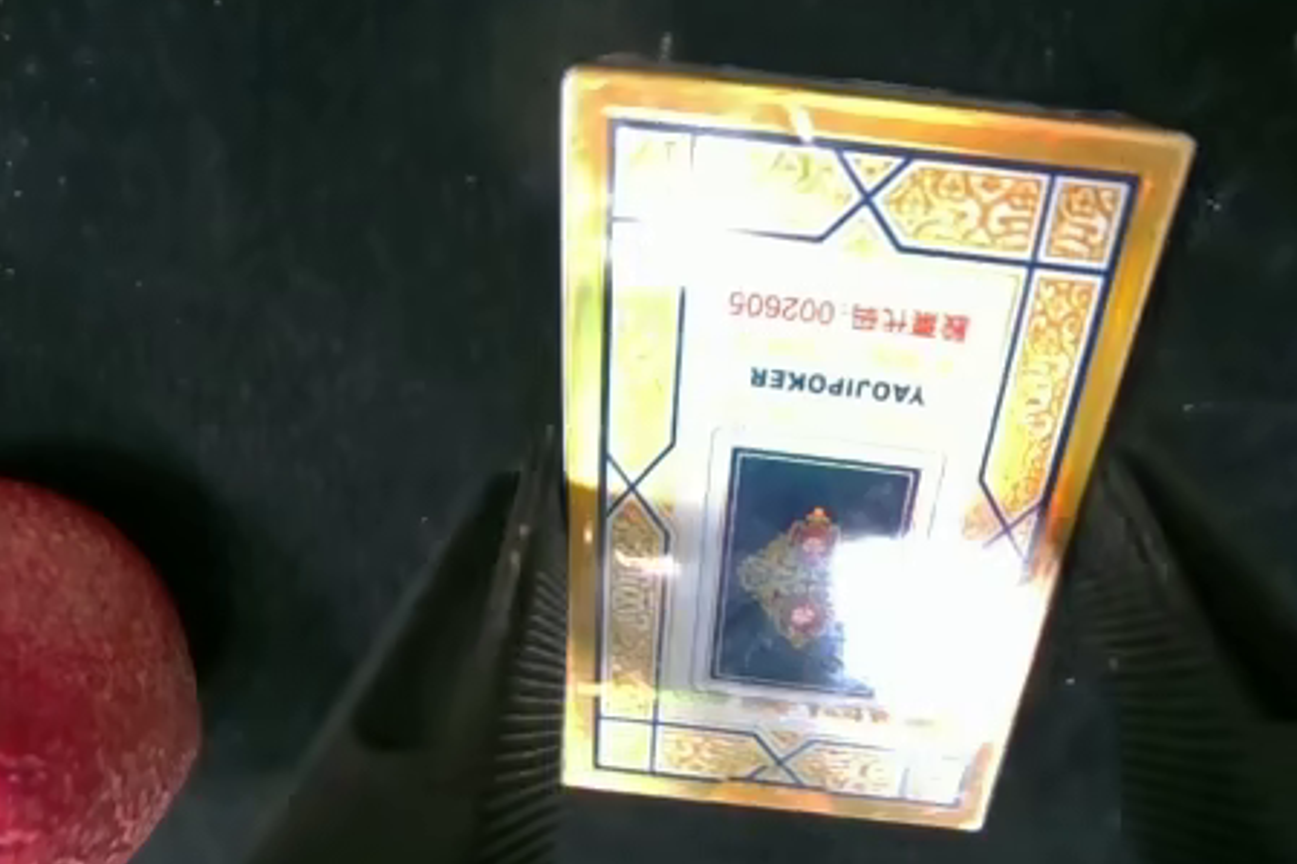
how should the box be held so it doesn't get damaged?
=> grip it gently by its sides, without crushing it
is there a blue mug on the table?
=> no, there's no mug in view.
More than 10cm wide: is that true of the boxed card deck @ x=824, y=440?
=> Nope
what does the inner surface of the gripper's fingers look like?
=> it's black with lots of thin parallel ridges.
